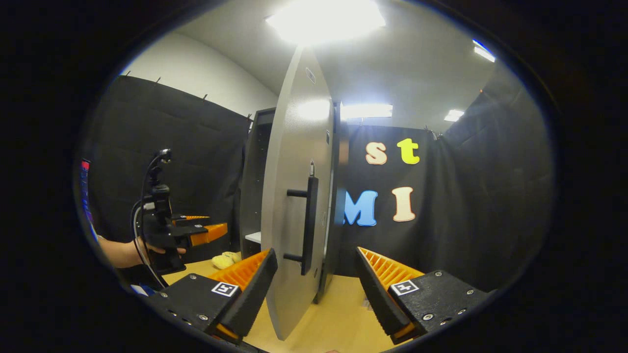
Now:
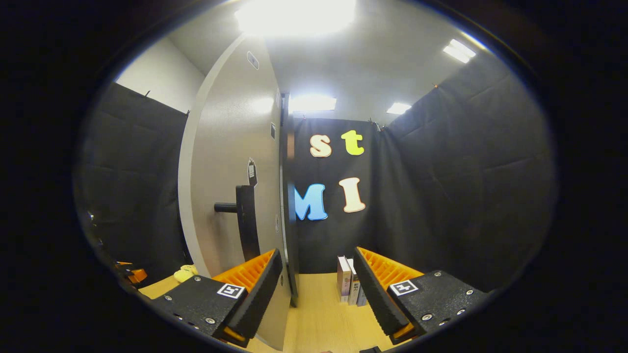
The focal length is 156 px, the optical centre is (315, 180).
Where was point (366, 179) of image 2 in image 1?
[419, 189]
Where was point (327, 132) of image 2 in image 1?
[383, 140]
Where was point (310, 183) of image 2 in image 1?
[363, 190]
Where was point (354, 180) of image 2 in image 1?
[407, 189]
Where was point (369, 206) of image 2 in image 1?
[419, 217]
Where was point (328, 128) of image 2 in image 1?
[385, 136]
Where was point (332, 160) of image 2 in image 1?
[387, 168]
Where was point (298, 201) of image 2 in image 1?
[349, 206]
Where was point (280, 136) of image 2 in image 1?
[333, 142]
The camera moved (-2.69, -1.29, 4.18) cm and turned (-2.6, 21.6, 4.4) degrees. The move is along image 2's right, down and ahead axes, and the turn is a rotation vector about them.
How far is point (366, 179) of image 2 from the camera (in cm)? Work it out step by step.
Same point in image 1: (419, 189)
Lens distortion: too large to triangulate
Depth by eye: about 113.2 cm
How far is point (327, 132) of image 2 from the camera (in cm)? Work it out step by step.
Same point in image 1: (383, 140)
Lens distortion: too large to triangulate
Depth by eye: about 129.2 cm
